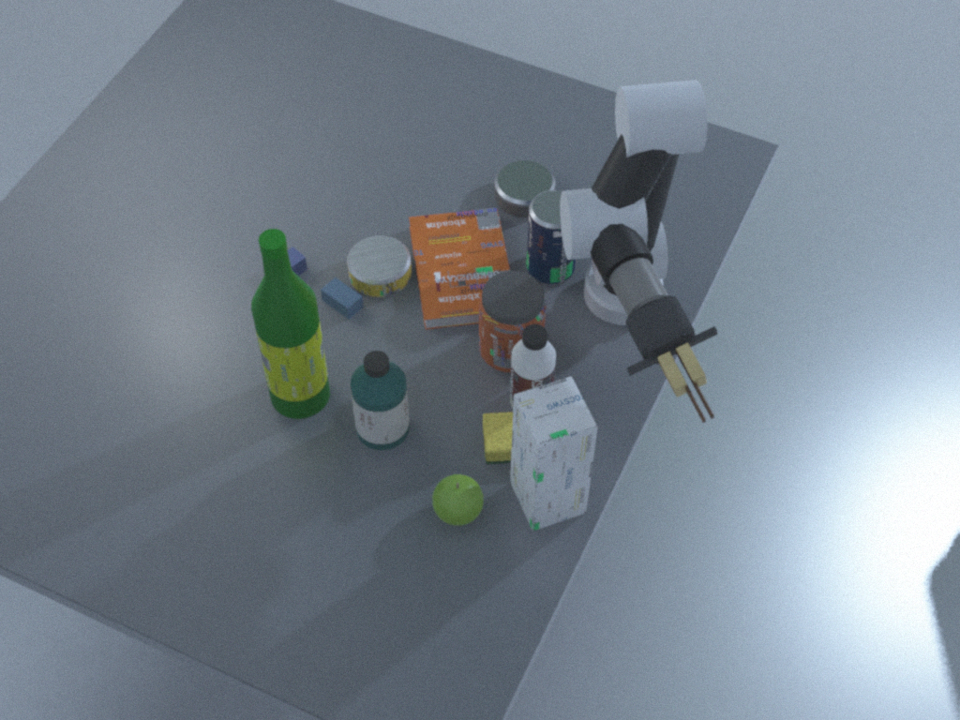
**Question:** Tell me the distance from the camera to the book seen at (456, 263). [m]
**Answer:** 1.84 meters

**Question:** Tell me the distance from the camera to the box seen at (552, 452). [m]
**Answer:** 1.49 meters

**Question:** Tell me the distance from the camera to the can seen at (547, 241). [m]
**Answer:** 1.77 meters

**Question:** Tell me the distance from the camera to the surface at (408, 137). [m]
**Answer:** 2.01 meters

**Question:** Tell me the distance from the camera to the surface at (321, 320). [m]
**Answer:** 1.81 meters

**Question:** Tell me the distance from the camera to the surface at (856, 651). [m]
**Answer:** 2.19 meters

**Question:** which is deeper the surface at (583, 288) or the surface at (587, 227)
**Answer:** the surface at (583, 288)

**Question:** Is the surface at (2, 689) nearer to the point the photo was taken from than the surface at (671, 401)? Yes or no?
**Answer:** yes

